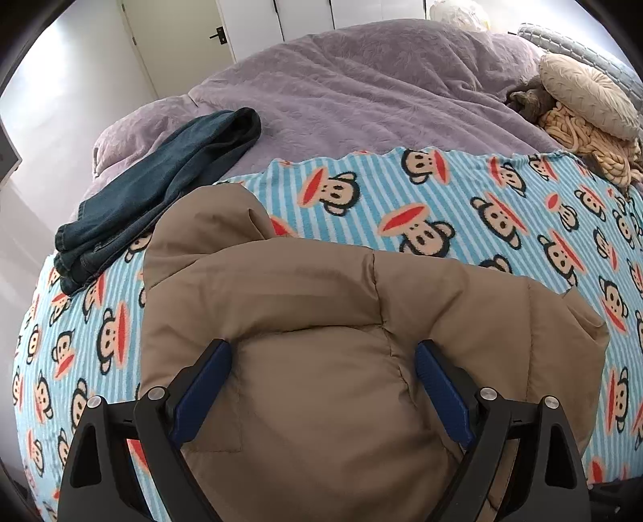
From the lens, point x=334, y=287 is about 4.8 inches away.
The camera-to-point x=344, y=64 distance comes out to 20.6 inches.
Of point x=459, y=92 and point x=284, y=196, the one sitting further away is point x=459, y=92.
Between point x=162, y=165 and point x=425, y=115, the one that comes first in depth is point x=162, y=165.
